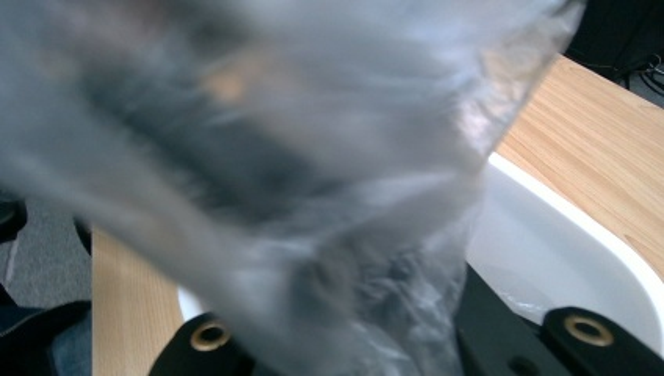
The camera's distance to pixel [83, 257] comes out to 42.1 inches.
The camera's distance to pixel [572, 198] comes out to 12.2 inches.
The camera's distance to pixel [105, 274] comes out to 11.3 inches.
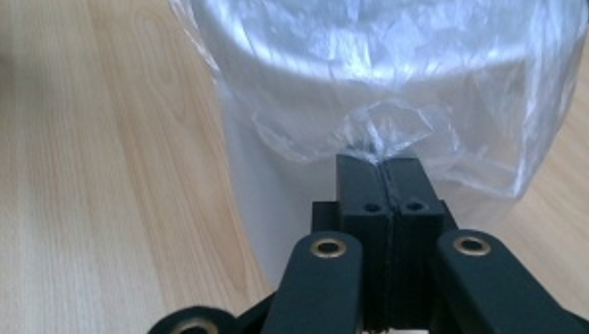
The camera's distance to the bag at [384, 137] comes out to 4.3 inches.
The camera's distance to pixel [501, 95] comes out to 4.8 inches.
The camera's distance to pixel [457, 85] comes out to 4.4 inches.
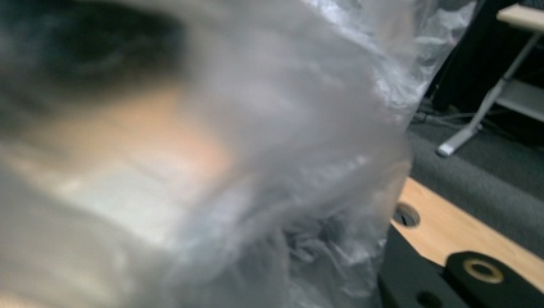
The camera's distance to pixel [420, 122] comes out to 72.2 inches.
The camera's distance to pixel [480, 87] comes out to 68.7 inches.
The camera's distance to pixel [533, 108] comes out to 59.3 inches.
